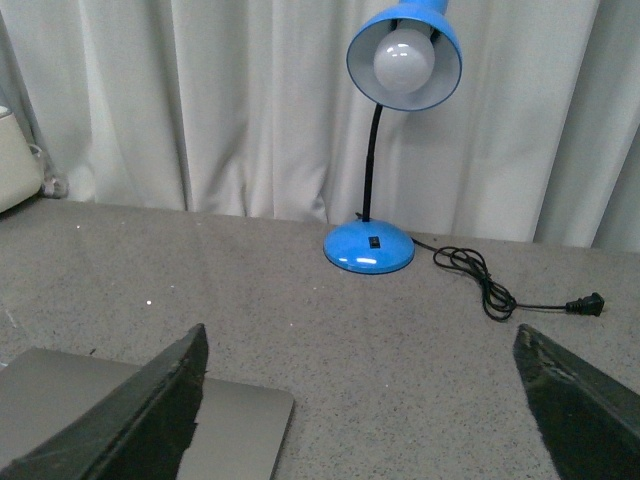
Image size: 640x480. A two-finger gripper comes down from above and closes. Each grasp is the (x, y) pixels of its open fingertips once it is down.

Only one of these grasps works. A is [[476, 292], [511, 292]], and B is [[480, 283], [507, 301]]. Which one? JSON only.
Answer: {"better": "A", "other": "too_narrow"}

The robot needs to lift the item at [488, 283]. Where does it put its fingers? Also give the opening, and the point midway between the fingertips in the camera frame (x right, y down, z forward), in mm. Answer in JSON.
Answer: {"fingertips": [[473, 284], [498, 284]], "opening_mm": 34, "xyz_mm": [226, 54, 541]}

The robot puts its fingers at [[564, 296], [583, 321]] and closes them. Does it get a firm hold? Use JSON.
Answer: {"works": true}

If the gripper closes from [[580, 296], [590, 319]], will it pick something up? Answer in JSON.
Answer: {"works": true}

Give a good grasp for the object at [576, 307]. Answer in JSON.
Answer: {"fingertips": [[572, 297], [582, 320]]}

